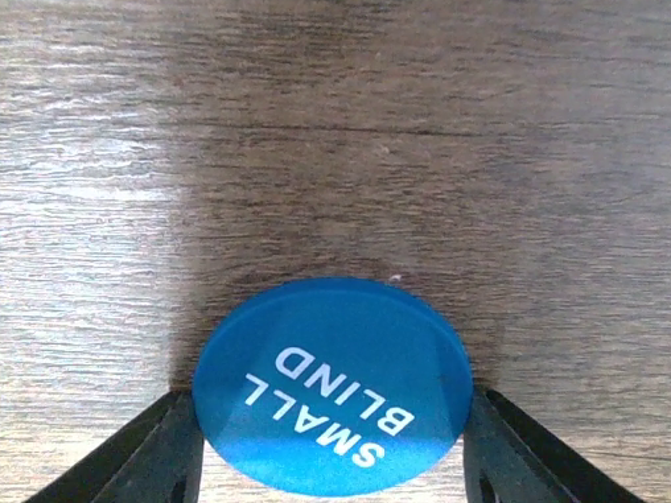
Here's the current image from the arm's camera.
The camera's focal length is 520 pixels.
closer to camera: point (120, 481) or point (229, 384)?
Point (120, 481).
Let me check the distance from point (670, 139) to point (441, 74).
3.4cm.
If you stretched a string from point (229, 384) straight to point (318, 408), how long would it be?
1.6cm.
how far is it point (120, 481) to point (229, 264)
3.3cm.
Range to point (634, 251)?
8.1cm.
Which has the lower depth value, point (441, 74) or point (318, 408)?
Point (441, 74).
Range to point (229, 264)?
8.1cm.
